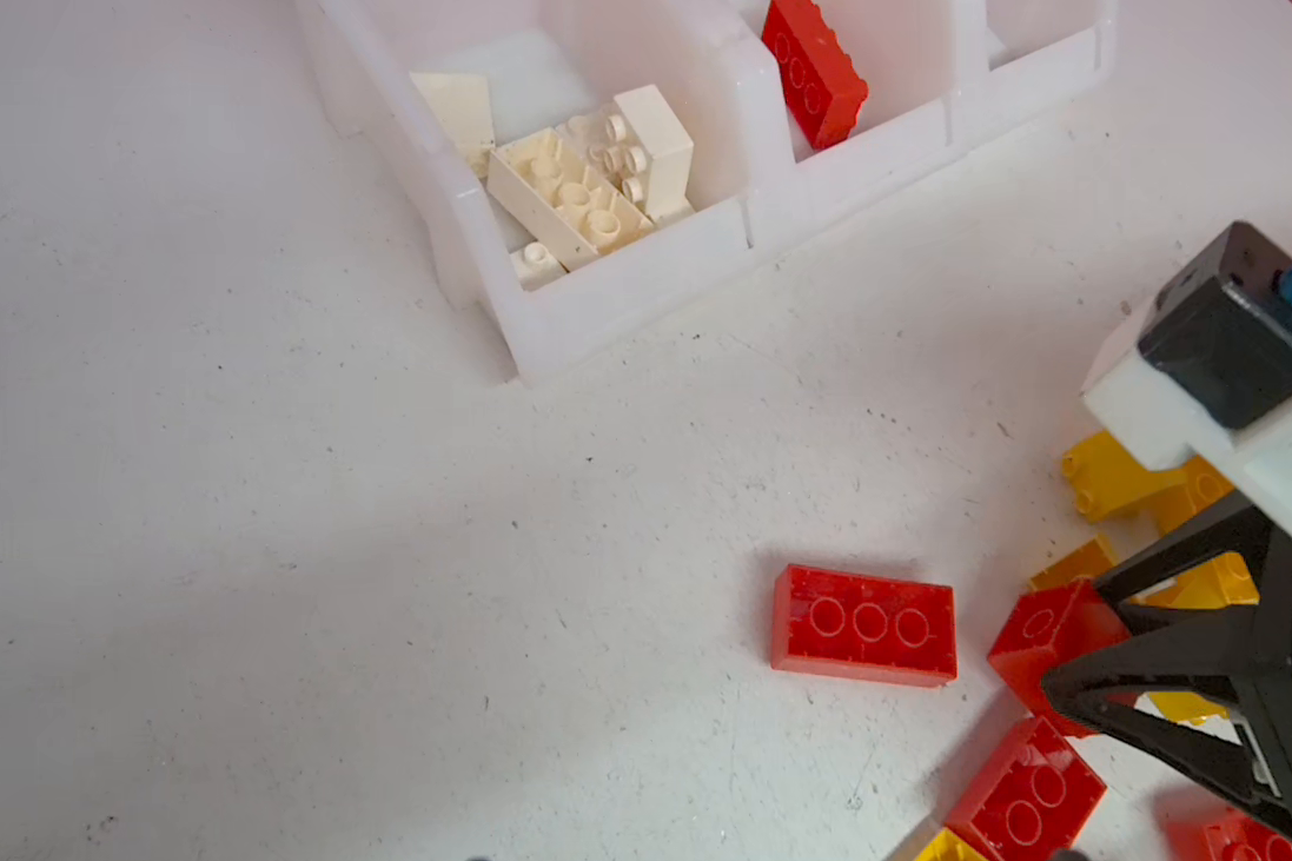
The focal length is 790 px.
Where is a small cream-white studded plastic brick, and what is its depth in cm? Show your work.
Position in the image: (545, 186)
Endpoints: (529, 234), (594, 170)
Size in pixels = sqrt((594 - 529)**2 + (234 - 170)**2) = 91 px
Physical size ~ 3.7 cm
Distance = focal length * physical size / size in pixels = 790 * 3.7 / 91 = 32.1 cm
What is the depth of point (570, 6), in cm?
35.2
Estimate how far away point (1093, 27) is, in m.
0.419
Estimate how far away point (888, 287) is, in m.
0.374
